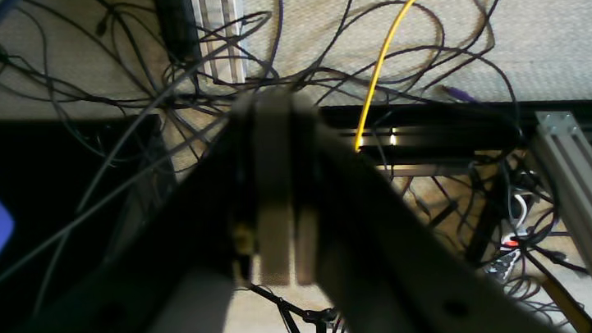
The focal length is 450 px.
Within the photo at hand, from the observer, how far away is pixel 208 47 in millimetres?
647

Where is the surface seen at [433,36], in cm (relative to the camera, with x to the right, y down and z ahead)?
(19.9, -19.0, 65.2)

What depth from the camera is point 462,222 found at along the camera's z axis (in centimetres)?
81.7

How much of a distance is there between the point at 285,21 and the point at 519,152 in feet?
1.389

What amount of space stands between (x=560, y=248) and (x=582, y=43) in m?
0.358

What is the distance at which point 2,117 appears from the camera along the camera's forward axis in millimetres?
756

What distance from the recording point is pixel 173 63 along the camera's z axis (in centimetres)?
66.1

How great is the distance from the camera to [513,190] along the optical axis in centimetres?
73.4

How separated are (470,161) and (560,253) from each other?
243 mm

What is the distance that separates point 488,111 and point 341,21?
0.276 meters

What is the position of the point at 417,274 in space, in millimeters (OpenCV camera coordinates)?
(17, 15, 65)

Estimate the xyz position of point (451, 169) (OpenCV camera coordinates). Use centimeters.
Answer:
(25.5, 0.4, 74.9)

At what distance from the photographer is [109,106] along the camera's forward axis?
0.730m

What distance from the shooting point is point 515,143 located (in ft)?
2.328

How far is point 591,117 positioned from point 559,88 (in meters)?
0.065

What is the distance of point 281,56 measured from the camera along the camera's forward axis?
2.220ft

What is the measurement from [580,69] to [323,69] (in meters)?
0.389

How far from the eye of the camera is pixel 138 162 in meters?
0.709
